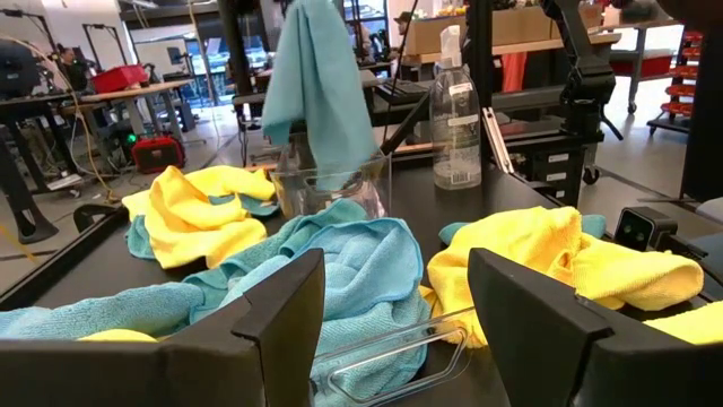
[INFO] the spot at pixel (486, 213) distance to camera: 20.9 inches
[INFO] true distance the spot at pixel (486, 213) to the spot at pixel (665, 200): 93.6 inches
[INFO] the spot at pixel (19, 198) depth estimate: 104.1 inches
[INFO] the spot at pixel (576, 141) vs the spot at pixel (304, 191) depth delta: 11.3 inches
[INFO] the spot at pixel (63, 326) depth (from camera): 10.6 inches
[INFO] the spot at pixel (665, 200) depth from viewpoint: 87.4 inches
